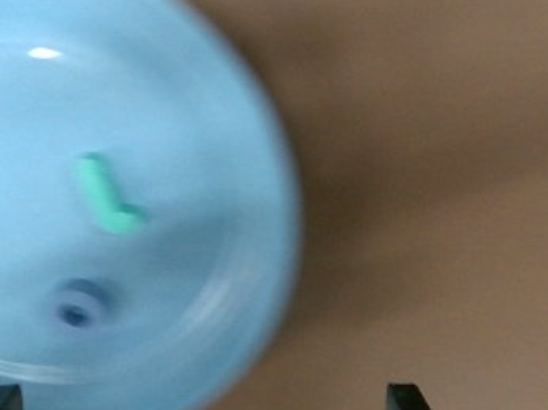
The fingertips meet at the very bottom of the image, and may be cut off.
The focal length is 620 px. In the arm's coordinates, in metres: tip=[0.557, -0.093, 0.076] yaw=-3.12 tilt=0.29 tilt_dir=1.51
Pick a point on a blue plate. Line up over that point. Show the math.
Blue plate: pixel (13, 173)
Spot straight below the gripper: (221, 263)
Gap right in the picture ≈ -0.074 m
Gap up in the picture ≈ 0.035 m
Picture right, in the arm's axes = (cos(yaw), sin(yaw)) = (cos(-3.12), sin(-3.12)) = (-1.000, -0.022)
Picture up, in the arm's axes = (-sin(yaw), cos(yaw)) = (0.022, -1.000)
Move = gap right × picture right + gap up × picture up = -0.074 × (-1.000, -0.022) + 0.035 × (0.022, -1.000) = (0.075, -0.033) m
New position = tip + move = (0.557, -0.093) + (0.075, -0.033) = (0.632, -0.126) m
Length of the move = √(0.075² + (-0.033)²) = 0.082 m
Already lined up (within 0.02 m)? 0.082 ≥ 0.02, so no
